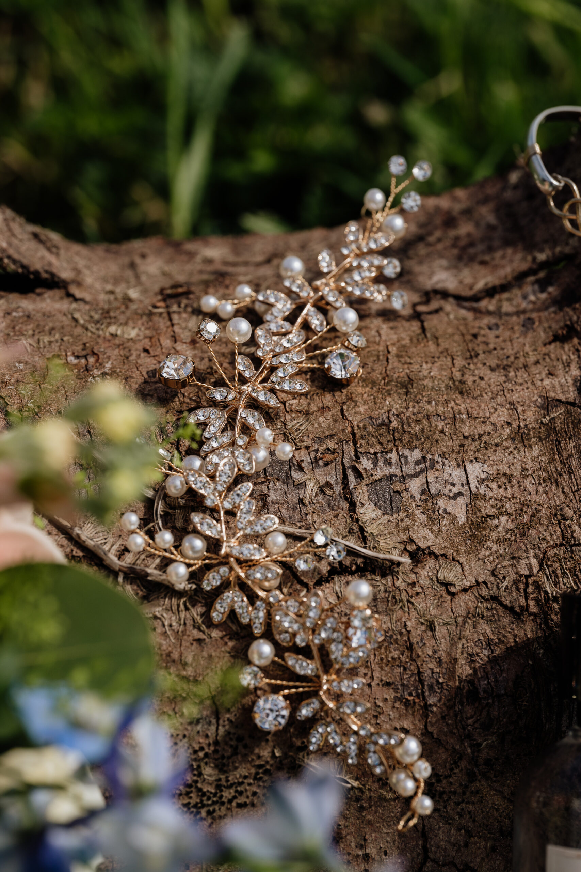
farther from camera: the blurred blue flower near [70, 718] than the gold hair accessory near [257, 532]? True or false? False
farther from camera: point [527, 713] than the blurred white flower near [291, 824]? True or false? True
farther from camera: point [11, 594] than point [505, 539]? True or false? False
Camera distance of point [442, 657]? 275 millimeters
